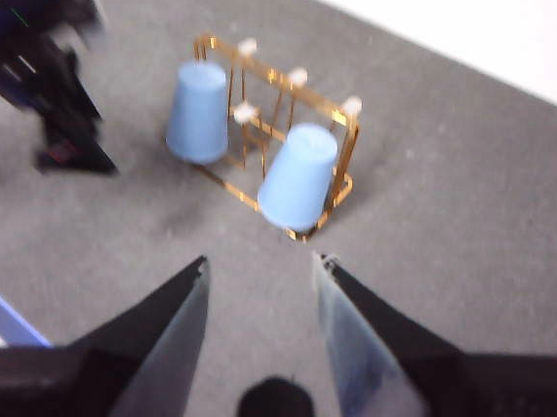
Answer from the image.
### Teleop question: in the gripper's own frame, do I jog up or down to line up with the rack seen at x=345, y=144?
down

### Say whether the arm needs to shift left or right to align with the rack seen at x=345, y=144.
right

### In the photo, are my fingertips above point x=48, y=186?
no

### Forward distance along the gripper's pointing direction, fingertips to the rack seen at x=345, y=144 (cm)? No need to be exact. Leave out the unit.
37

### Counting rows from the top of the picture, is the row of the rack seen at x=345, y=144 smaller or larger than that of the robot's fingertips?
smaller

